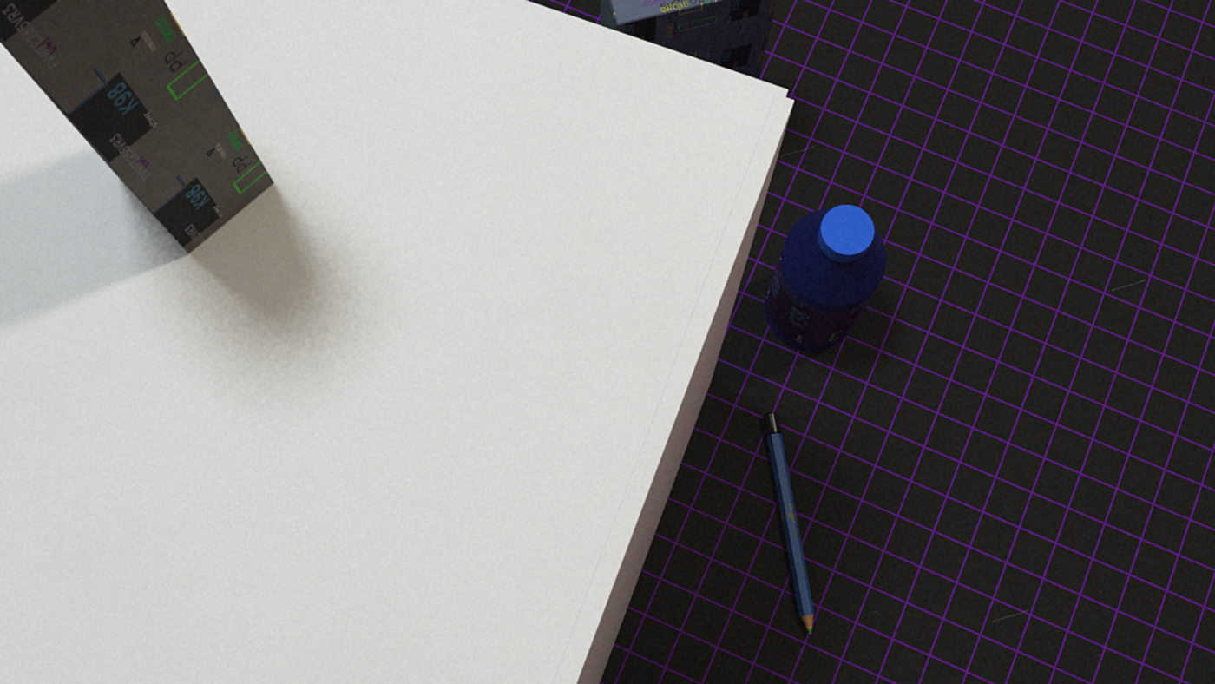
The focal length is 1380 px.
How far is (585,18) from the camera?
97.6 cm

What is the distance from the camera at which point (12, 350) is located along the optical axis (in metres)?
0.479

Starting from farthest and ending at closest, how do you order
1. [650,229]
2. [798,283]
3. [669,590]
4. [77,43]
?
[669,590]
[798,283]
[650,229]
[77,43]

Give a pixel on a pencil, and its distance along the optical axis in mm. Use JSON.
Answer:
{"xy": [789, 519], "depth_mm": 870}

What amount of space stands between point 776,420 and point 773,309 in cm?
7.2

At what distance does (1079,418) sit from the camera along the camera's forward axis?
897mm

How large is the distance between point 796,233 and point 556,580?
1.331 feet

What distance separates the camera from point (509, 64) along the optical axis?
1.671ft

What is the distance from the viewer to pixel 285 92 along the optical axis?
0.506 meters

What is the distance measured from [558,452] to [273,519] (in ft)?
0.322

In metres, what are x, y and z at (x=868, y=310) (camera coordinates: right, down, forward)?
(0.174, -0.021, 0.917)

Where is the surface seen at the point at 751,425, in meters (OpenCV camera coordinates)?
(0.093, 0.054, 0.895)

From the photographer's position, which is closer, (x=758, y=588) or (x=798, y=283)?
(x=798, y=283)

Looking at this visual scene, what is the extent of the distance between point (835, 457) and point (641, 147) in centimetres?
43.7

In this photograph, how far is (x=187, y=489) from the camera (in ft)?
1.528

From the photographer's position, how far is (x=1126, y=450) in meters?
0.891

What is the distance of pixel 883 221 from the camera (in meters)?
0.934
